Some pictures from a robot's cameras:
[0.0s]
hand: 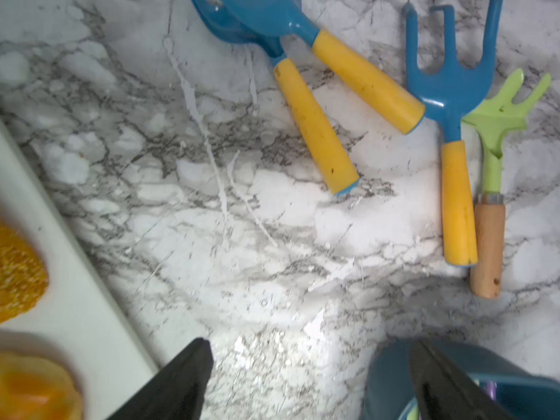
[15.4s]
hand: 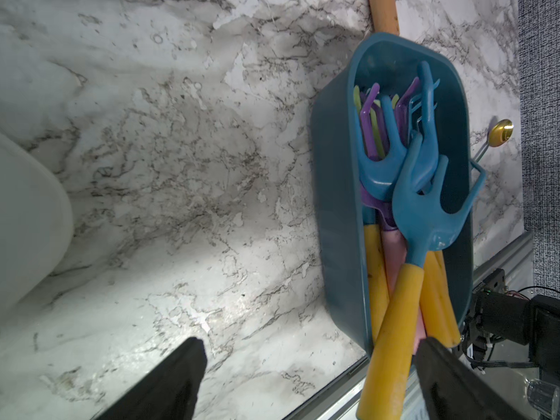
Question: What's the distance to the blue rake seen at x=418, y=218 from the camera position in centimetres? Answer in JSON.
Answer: {"estimate_cm": 16.9}

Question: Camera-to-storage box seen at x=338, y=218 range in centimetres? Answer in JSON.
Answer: {"estimate_cm": 17.3}

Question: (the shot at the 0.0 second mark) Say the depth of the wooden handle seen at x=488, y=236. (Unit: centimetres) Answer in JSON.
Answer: {"estimate_cm": 18.4}

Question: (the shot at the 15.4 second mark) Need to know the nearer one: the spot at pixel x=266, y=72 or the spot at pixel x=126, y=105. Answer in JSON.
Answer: {"estimate": "spot at pixel x=126, y=105"}

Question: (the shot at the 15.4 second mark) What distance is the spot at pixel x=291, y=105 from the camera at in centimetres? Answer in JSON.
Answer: {"estimate_cm": 19.8}

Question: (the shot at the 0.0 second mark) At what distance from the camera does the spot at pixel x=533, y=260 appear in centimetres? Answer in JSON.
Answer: {"estimate_cm": 20.9}

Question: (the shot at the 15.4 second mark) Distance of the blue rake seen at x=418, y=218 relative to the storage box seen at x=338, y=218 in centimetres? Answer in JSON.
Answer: {"estimate_cm": 6.1}

